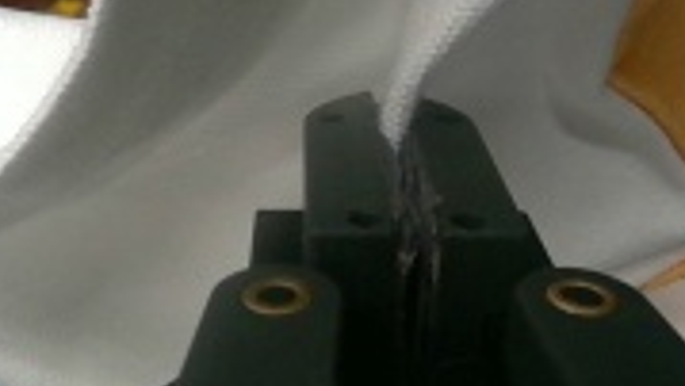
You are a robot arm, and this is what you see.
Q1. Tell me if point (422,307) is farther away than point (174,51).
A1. No

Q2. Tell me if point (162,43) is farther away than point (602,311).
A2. Yes

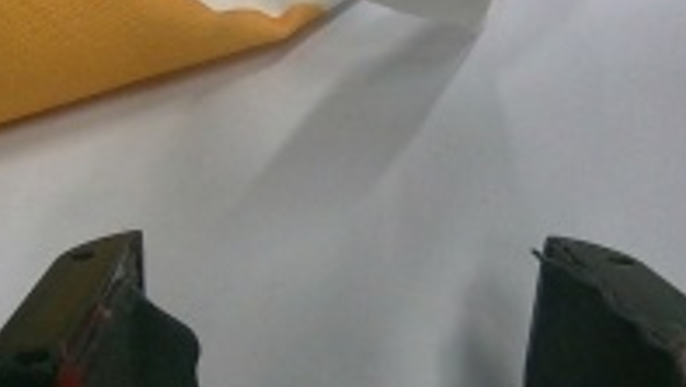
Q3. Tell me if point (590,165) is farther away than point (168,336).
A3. Yes

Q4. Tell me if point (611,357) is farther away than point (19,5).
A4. No

